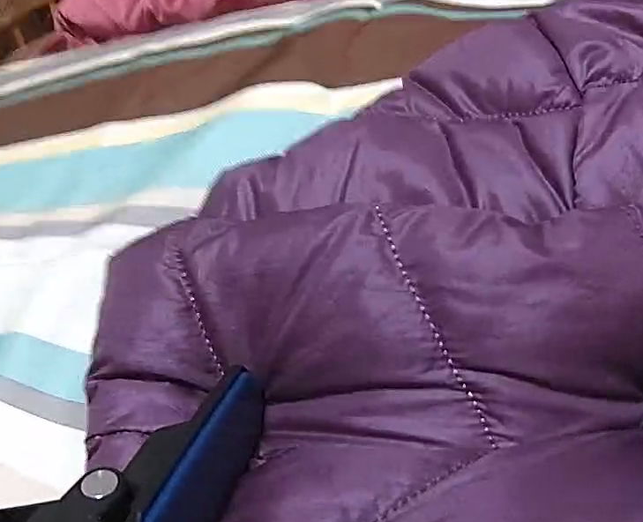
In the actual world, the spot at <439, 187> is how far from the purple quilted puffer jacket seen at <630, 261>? 1.7 inches
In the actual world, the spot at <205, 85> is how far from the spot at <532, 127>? 6.5 inches
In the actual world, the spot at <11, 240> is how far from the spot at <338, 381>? 7.5 inches
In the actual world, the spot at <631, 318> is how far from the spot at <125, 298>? 4.4 inches
